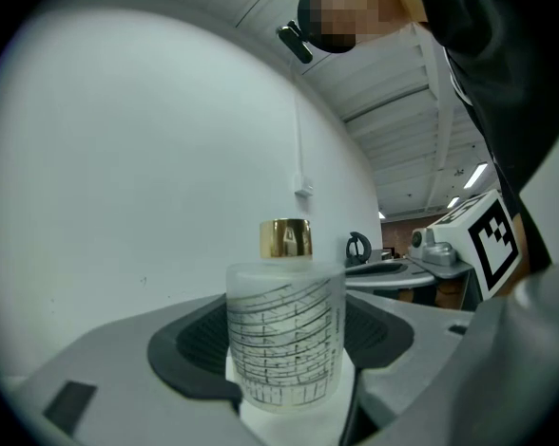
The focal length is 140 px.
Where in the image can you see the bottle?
[286, 341]
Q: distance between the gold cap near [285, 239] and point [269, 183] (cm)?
44.7 centimeters
